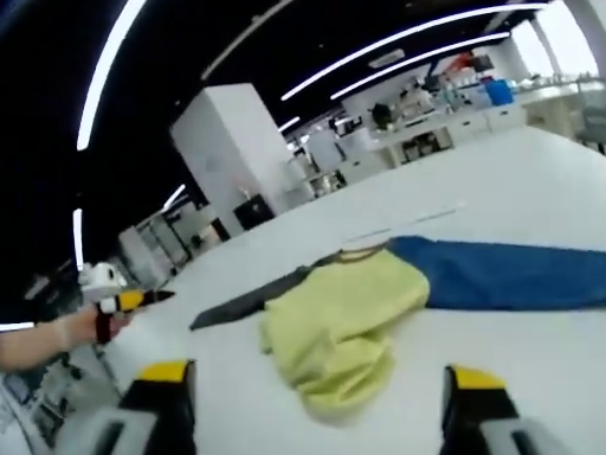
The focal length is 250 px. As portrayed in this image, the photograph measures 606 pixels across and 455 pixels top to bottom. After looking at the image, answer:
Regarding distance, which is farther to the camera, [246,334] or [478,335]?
[246,334]

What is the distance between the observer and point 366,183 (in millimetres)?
1035

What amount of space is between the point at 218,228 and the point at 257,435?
3.65 meters

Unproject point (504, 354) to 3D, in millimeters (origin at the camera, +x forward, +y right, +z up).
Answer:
(144, 179, -109)

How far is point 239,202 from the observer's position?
125.44 inches

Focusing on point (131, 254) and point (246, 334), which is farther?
point (131, 254)

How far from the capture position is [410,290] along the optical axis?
289 millimetres

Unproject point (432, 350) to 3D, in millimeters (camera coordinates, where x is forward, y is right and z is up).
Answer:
(205, 131, -123)

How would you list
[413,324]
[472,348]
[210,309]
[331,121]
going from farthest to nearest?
[331,121] → [210,309] → [413,324] → [472,348]

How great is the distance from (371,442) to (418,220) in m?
0.44

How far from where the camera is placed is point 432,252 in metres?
0.35

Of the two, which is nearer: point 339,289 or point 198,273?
point 339,289

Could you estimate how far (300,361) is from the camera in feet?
0.86

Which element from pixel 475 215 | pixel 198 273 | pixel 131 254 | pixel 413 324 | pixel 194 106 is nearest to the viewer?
pixel 413 324

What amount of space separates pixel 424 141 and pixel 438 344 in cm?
499.0

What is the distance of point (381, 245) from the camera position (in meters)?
0.47

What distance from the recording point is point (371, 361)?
0.719 feet

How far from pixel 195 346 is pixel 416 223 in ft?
1.87

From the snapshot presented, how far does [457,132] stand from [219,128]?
266.5 cm

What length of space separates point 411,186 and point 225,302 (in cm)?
63.9

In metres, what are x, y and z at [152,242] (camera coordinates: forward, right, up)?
(5.184, -3.626, -0.276)

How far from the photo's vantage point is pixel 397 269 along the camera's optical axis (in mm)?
362

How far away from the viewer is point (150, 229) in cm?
522.4
